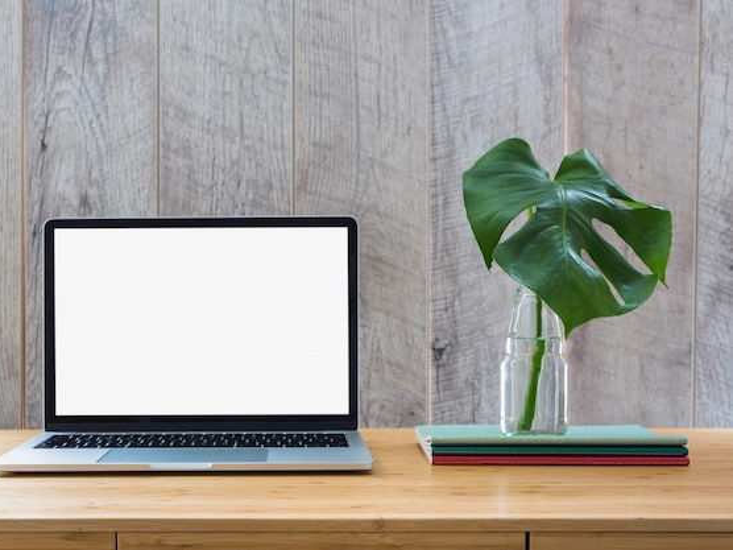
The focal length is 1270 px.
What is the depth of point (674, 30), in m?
1.335
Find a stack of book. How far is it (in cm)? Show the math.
Position in the image: (553, 446)
Opposite edges: (418, 441), (684, 449)
Span in the image = sqrt((684 - 418)^2 + (449 - 441)^2) = 266 px
Actual span: about 23.8 cm
Distance from the camera = focal length * actual span / span in the image = 1270 * 23.8 / 266 = 113.6 cm
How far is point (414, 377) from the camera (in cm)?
133.9
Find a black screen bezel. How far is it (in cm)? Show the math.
Position in the image: (194, 420)
Opposite edges: (44, 340), (355, 335)
Span in the image = sqrt((355 - 44)^2 + (340 - 335)^2) = 311 px
Actual span: about 29.7 cm
Distance from the camera = focal length * actual span / span in the image = 1270 * 29.7 / 311 = 121.3 cm
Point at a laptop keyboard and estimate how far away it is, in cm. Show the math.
Position in the image: (190, 439)
Opposite edges: (37, 445), (346, 439)
Span in the image = sqrt((346 - 37)^2 + (445 - 439)^2) = 309 px
Actual span: about 28.8 cm
Distance from the camera = focal length * actual span / span in the image = 1270 * 28.8 / 309 = 118.4 cm
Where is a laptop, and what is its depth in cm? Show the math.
Position in the image: (197, 346)
Opposite edges: (44, 359), (355, 333)
Span in the image = sqrt((355 - 44)^2 + (359 - 333)^2) = 312 px
Actual span: about 30.0 cm
Distance from the camera = focal length * actual span / span in the image = 1270 * 30.0 / 312 = 122.1 cm
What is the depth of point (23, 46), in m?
1.327
